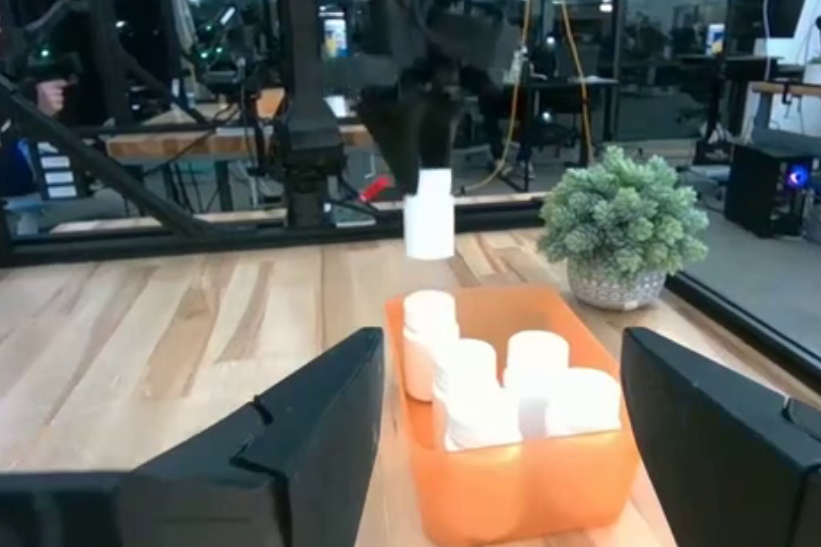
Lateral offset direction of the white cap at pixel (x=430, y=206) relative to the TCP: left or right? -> left
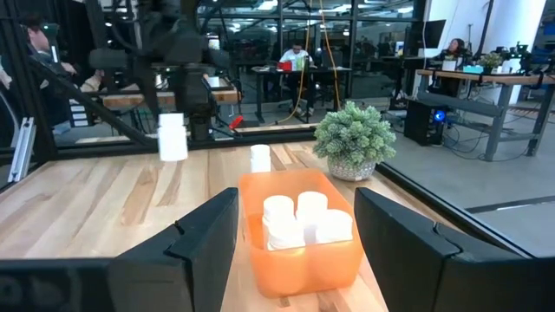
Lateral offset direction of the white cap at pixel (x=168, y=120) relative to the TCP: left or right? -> left
